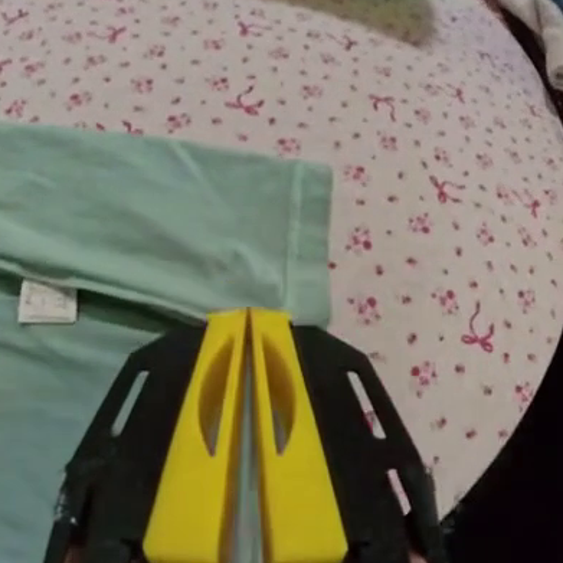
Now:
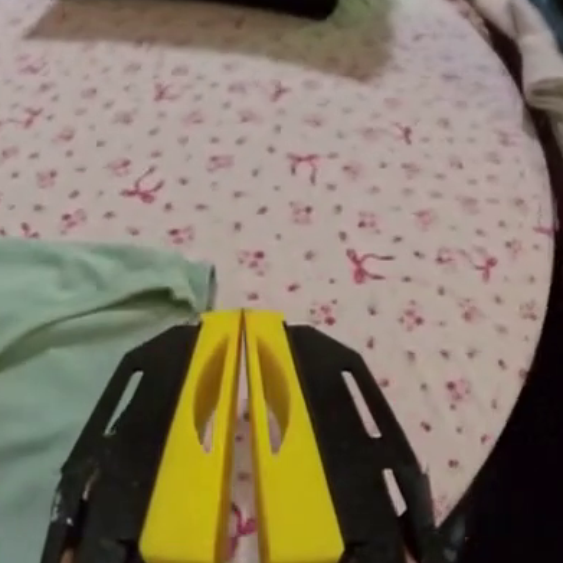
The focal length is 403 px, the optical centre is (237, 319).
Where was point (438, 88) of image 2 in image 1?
[476, 62]
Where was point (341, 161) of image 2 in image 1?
[411, 107]
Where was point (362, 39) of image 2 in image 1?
[409, 12]
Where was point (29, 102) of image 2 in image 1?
[109, 22]
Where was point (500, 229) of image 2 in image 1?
[539, 180]
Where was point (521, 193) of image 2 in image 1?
[551, 155]
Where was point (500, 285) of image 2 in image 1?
[544, 223]
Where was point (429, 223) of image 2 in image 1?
[486, 166]
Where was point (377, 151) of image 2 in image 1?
[438, 103]
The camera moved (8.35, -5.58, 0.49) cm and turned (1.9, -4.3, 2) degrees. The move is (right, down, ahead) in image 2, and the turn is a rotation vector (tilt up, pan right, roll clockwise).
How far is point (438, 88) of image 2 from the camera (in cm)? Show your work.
In image 1: (476, 62)
Lens distortion: too large to triangulate
Estimated depth ≈ 33.6 cm
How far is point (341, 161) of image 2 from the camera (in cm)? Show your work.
In image 1: (411, 107)
Lens distortion: too large to triangulate
Estimated depth ≈ 28.1 cm
